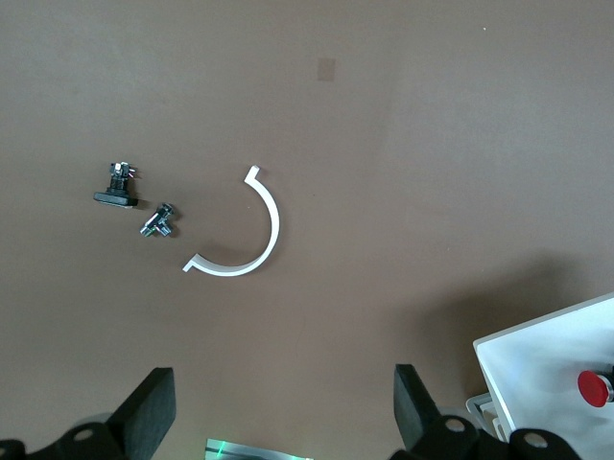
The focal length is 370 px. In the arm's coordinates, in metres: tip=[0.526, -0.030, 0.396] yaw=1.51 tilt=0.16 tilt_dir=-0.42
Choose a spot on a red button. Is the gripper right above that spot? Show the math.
Red button: pixel (593, 388)
Spot straight below the gripper: (318, 210)
Offset right in the picture ~ 0.318 m
Offset up in the picture ~ -0.179 m
Picture right, in the arm's axes = (cos(yaw), sin(yaw)) = (cos(1.51), sin(1.51)) = (0.061, 0.998)
Picture up, in the arm's axes = (-sin(yaw), cos(yaw)) = (-0.998, 0.061)
Move = offset right * picture right + offset up * picture up = 0.318 * (0.061, 0.998) + (-0.179) * (-0.998, 0.061) = (0.198, 0.306) m
Goal = tip + move = (0.526, -0.030) + (0.198, 0.306) = (0.724, 0.276) m
Length of the move = sqrt(0.198**2 + 0.306**2) = 0.364 m
Lined up (within 0.02 m)? 0.364 >= 0.02, so no
